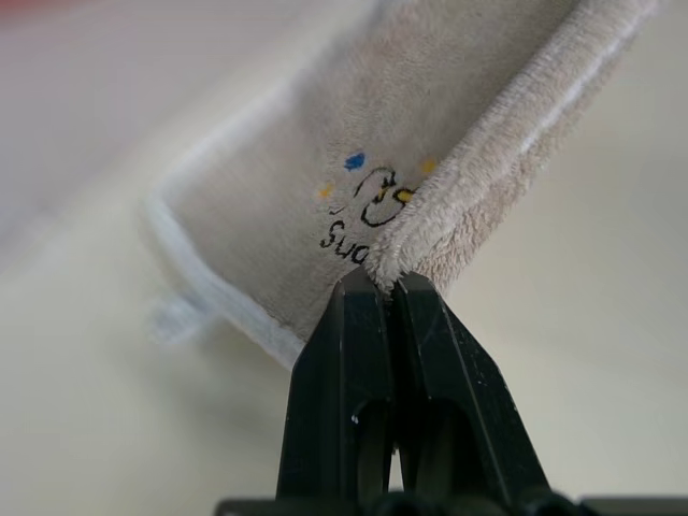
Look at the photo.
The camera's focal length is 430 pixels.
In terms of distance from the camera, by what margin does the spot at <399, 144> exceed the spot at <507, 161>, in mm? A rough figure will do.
Around 58 mm
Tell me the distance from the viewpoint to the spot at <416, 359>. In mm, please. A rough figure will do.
Around 65 mm
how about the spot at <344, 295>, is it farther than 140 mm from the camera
No
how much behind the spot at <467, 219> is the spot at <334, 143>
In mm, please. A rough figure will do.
Around 74 mm
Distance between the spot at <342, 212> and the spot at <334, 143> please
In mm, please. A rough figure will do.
Around 38 mm
